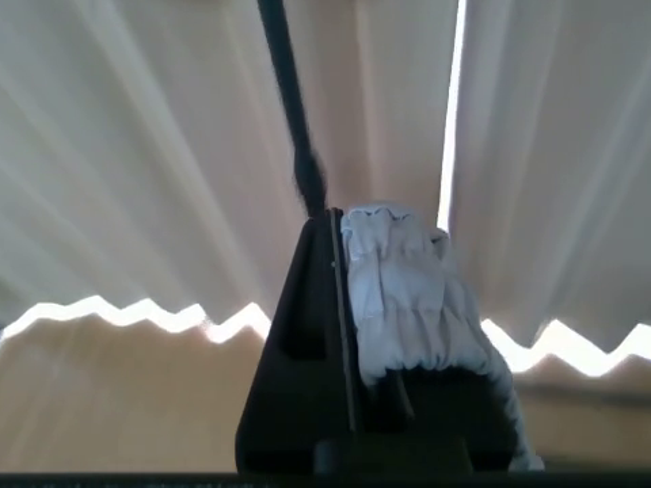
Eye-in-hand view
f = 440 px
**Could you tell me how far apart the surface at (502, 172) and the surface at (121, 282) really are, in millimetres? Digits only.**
998

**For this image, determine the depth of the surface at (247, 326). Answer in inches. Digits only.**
53.1

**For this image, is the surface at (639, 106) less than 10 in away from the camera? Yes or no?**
No

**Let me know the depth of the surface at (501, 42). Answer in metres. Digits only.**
0.505

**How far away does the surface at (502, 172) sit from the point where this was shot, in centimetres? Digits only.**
69.5

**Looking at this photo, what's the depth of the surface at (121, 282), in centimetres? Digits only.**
120.3

